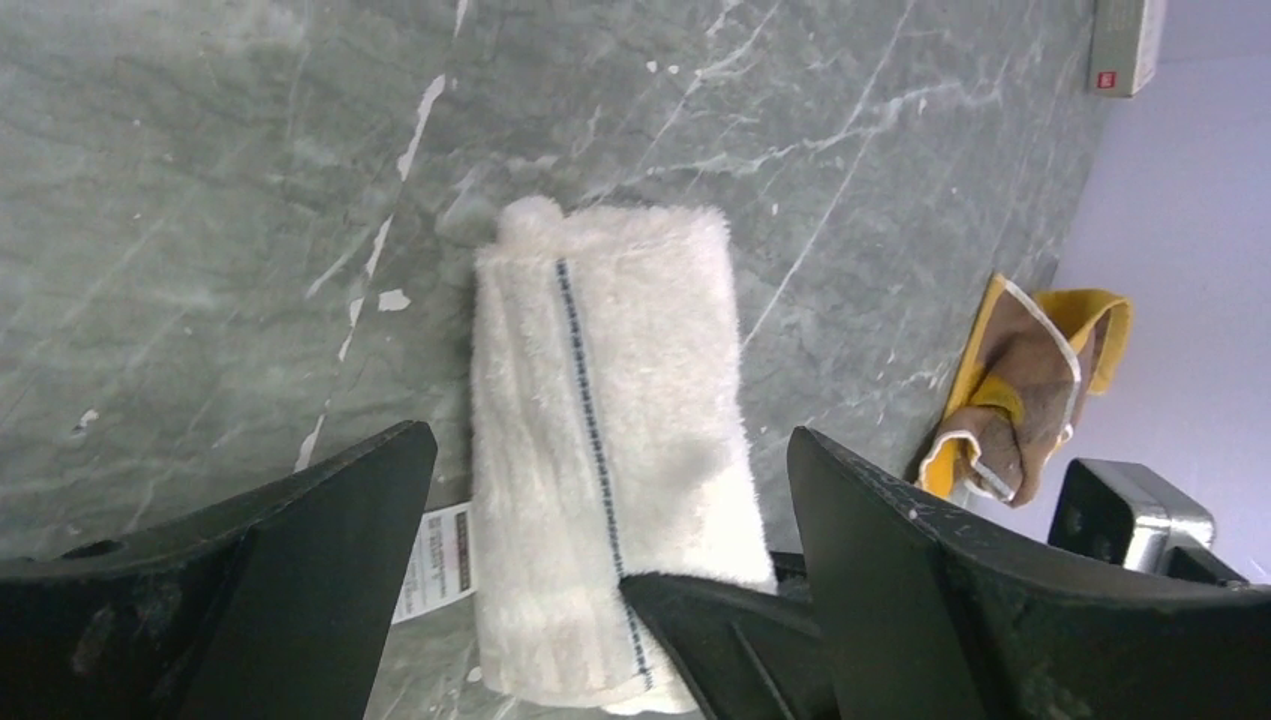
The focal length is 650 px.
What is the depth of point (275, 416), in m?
0.169
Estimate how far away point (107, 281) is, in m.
0.139
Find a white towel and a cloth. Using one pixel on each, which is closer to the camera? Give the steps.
White towel: at (610, 465), depth ≈ 18.3 cm
Cloth: at (1043, 353), depth ≈ 48.5 cm
Compare the depths: 18.3 < 48.5
Closer: white towel
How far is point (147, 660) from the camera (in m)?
0.064
